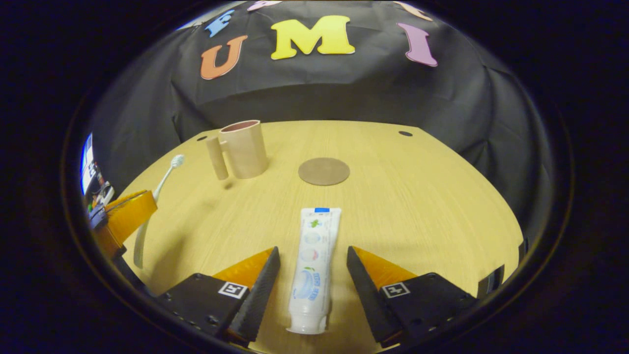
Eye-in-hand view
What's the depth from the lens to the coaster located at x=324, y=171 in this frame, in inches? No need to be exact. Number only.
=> 11
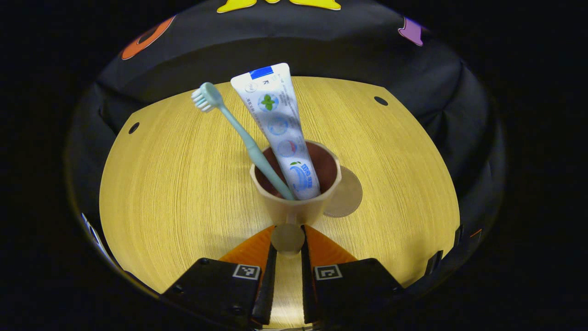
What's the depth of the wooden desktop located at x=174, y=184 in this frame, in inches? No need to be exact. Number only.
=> 9
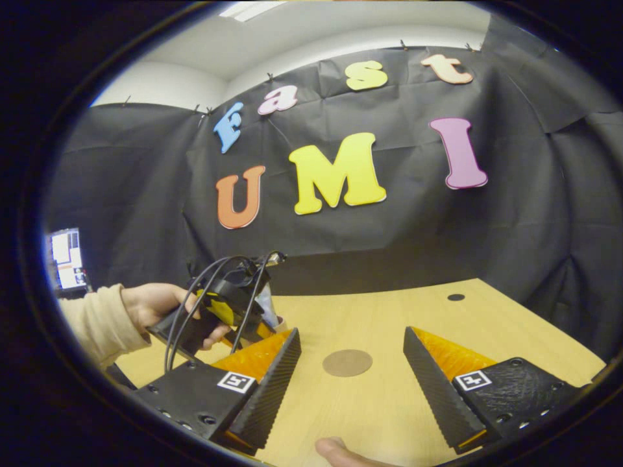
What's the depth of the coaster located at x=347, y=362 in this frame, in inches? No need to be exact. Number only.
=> 13
